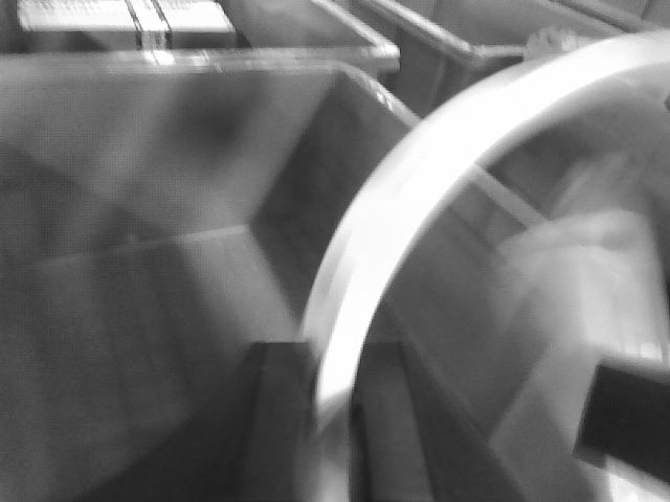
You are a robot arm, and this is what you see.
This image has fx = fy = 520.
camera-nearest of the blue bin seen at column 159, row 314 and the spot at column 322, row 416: The spot at column 322, row 416
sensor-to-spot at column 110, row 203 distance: 0.403 m
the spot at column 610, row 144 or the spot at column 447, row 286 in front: The spot at column 447, row 286
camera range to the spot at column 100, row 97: 0.348 m
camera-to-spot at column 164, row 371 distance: 0.358 m
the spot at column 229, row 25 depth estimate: 0.663 m
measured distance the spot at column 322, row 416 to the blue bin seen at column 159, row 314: 0.319 m
